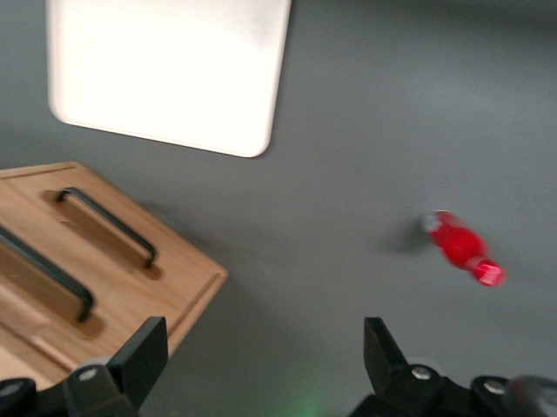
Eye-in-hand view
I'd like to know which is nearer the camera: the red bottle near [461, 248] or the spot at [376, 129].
the red bottle near [461, 248]
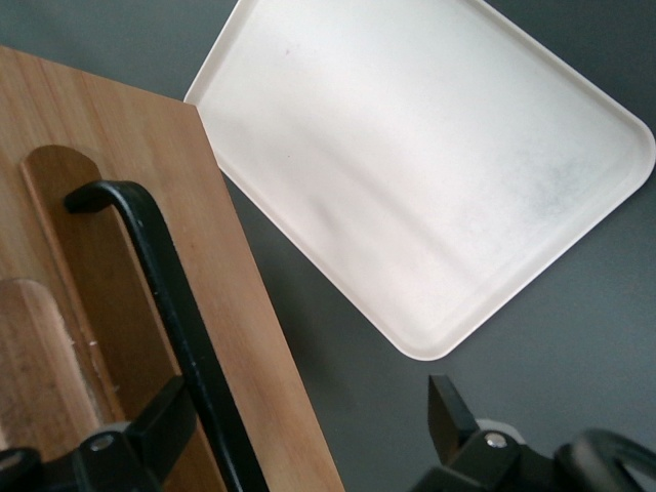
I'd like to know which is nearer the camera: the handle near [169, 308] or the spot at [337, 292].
the handle near [169, 308]
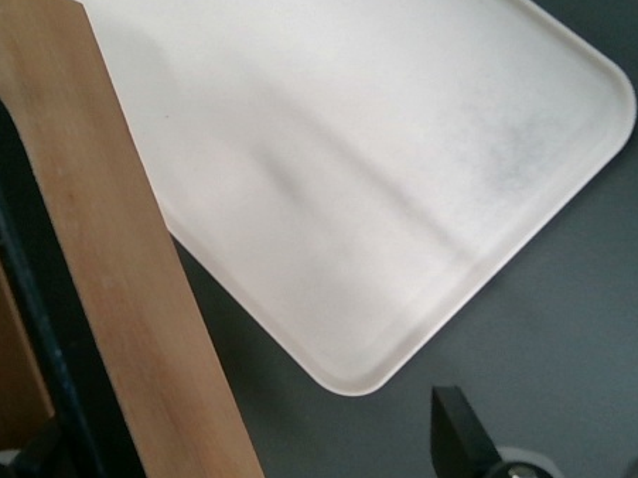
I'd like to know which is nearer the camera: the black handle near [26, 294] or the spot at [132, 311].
the black handle near [26, 294]
